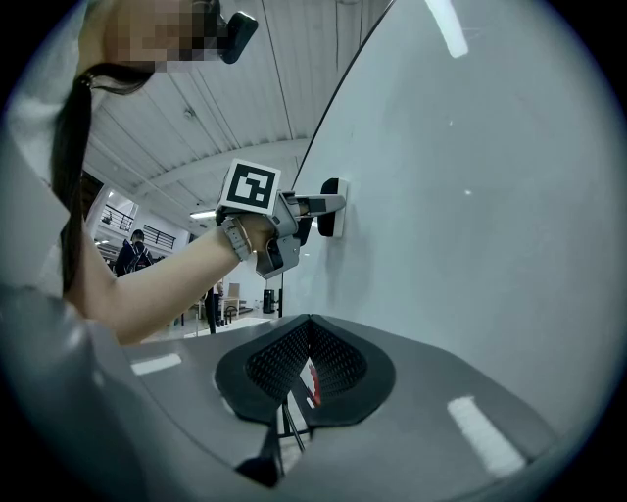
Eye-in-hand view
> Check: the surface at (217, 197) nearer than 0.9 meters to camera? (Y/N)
N
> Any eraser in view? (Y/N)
Y
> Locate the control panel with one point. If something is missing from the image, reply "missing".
missing
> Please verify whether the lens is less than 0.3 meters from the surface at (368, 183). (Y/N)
Y
